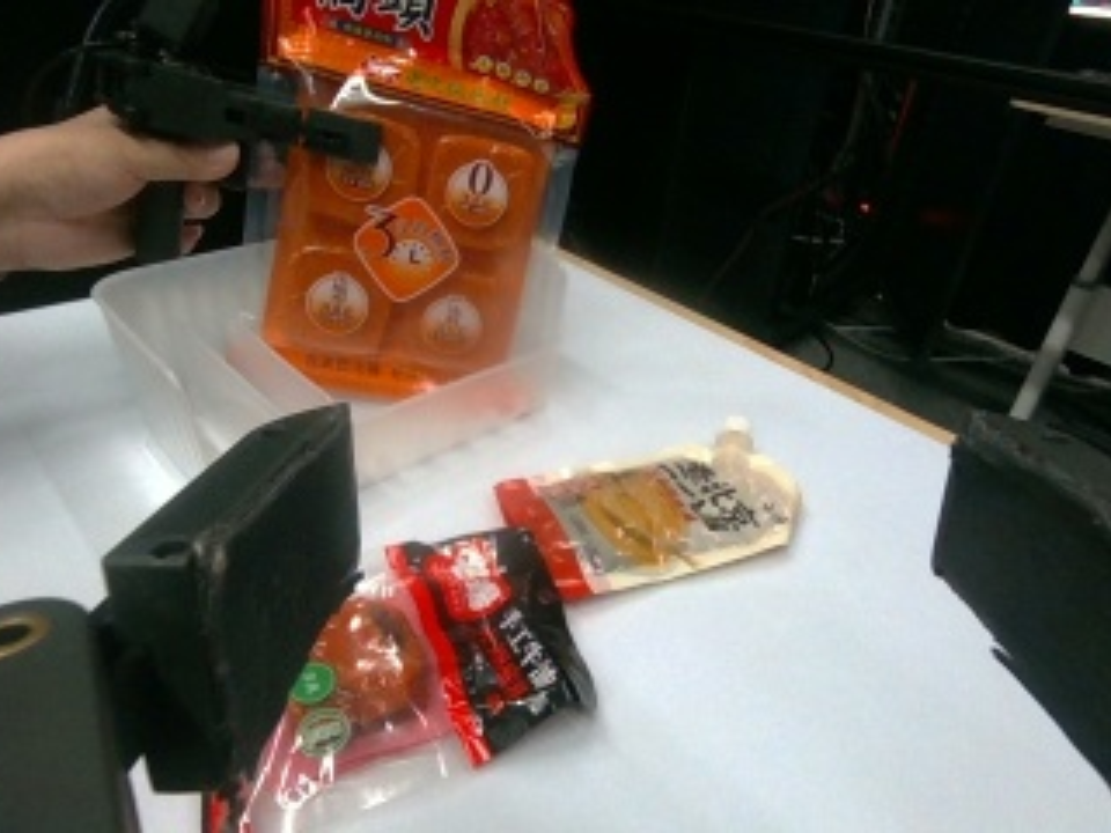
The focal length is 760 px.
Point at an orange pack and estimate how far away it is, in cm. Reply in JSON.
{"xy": [407, 230], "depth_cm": 45.1}
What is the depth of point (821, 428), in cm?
50.6
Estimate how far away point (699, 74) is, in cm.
146.1
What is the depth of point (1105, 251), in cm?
143.3
